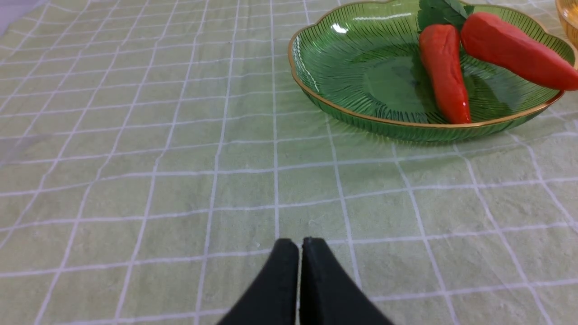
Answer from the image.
[request] What depth does the camera see pixel column 294, row 45 at, in mm? Roughly is fine. Digits only.
[reply] 401
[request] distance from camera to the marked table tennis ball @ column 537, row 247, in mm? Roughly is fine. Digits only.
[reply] Marked table tennis ball not found.
[request] Give a pixel on the green plate, and its distance along the optical axis in mm.
[reply] column 342, row 58, 436 millimeters
